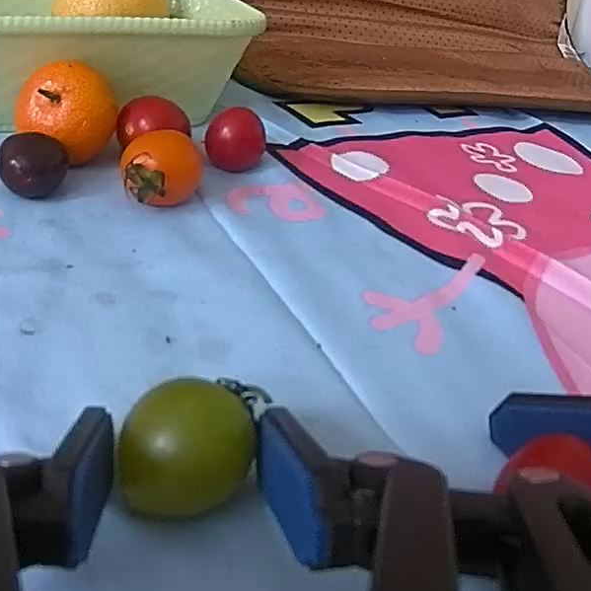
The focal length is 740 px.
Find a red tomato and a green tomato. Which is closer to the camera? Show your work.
Red tomato: pixel (235, 136), depth ≈ 28.9 cm
Green tomato: pixel (185, 443), depth ≈ 14.0 cm
Compare the depths: 14.0 < 28.9
Closer: green tomato
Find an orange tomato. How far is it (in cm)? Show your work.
Location: (164, 163)
Opposite edges: (120, 168), (201, 168)
Span in the image = 201 - 120 = 81 px
Real span ≈ 2.9 cm
Distance = focal length × real span / span in the image = 740 × 2.9 / 81 = 26.5 cm
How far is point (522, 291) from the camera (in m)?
0.243
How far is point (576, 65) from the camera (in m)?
0.568
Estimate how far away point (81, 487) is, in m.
0.114
